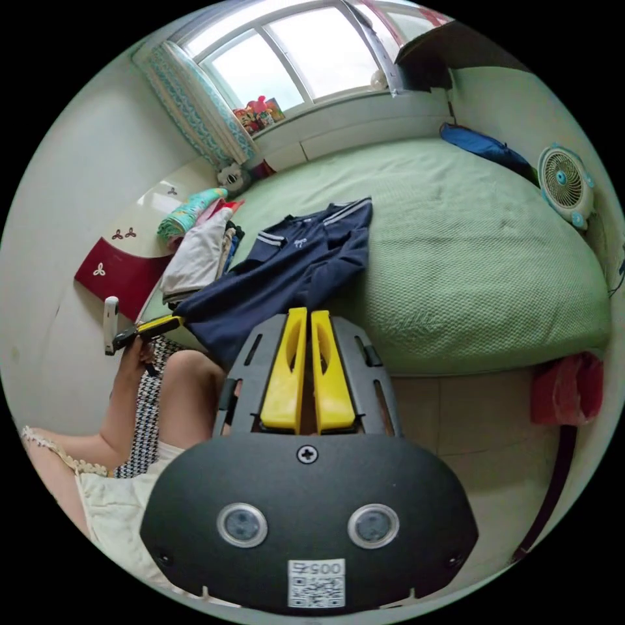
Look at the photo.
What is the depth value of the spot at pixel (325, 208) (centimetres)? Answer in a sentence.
The distance from the camera to the spot at pixel (325, 208) is 58.6cm.
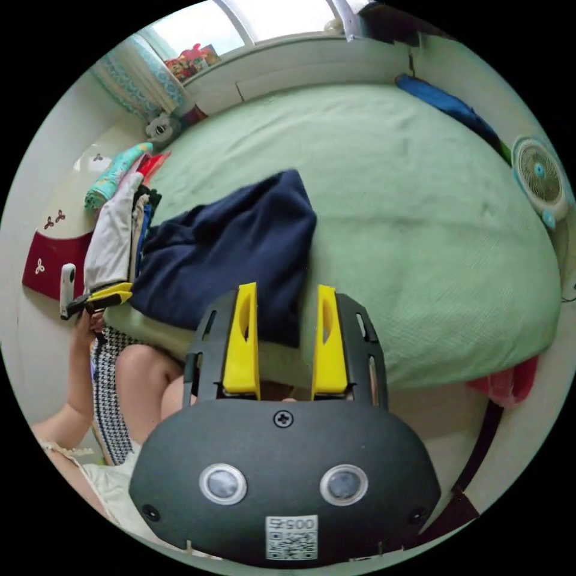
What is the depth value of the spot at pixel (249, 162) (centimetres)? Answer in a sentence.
The distance from the camera to the spot at pixel (249, 162) is 35.6cm.
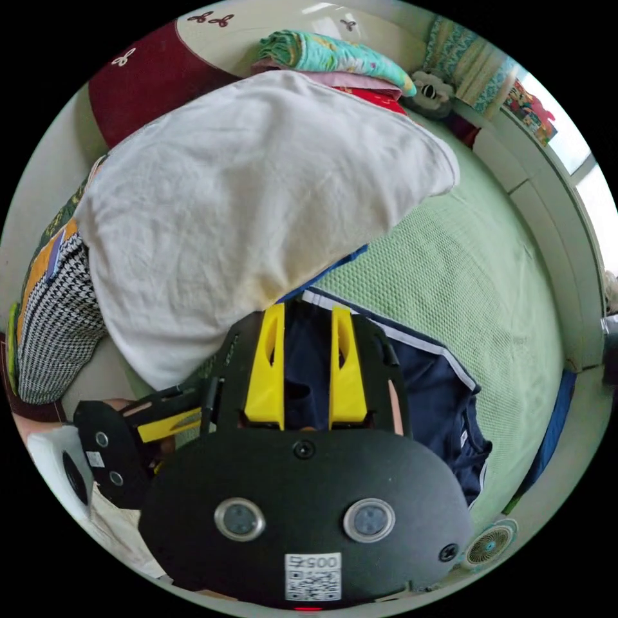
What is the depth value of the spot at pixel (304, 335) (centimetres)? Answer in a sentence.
The distance from the camera to the spot at pixel (304, 335) is 21.3cm.
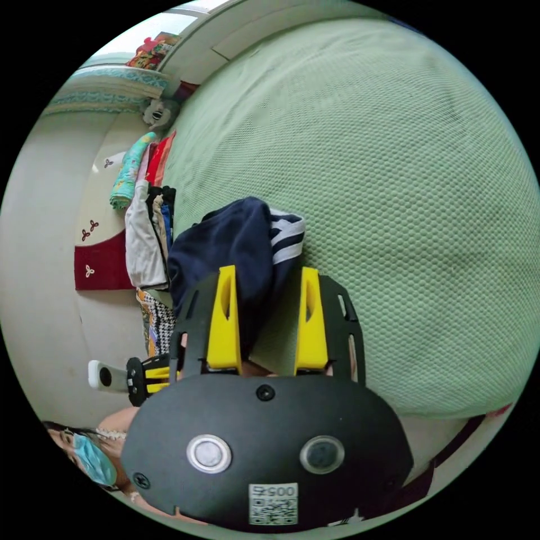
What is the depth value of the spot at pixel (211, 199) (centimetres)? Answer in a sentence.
The distance from the camera to the spot at pixel (211, 199) is 34.3cm.
